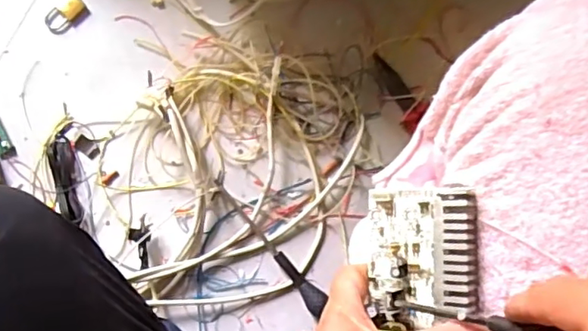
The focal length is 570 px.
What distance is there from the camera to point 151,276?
69.9 cm

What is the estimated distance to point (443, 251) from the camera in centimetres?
36.9

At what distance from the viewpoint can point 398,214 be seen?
1.344ft

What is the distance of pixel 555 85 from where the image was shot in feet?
1.13

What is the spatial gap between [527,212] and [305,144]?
1.372 ft

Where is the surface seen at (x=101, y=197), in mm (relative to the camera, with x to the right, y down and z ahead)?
(-255, 42, 724)

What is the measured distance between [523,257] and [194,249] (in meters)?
0.46

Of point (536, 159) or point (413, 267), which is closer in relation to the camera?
point (536, 159)

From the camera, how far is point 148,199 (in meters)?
0.73

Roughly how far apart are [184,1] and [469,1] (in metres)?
0.39

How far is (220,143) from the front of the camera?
74.8 centimetres

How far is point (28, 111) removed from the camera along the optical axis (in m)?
0.73

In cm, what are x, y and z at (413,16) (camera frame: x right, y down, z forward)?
(15.5, -20.0, 81.7)

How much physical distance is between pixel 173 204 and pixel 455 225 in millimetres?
444

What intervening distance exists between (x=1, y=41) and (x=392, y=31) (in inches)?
21.29

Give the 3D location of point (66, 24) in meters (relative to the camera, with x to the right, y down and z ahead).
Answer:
(-0.311, -0.194, 0.750)

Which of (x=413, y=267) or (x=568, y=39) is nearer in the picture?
(x=568, y=39)

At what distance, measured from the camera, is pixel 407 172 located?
0.50 meters

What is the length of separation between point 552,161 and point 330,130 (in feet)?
1.37

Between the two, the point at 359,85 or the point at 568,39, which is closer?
the point at 568,39

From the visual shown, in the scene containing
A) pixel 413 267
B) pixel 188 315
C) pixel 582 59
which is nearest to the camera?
pixel 582 59

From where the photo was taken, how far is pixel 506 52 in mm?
375

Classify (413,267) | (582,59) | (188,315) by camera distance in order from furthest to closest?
(188,315) → (413,267) → (582,59)
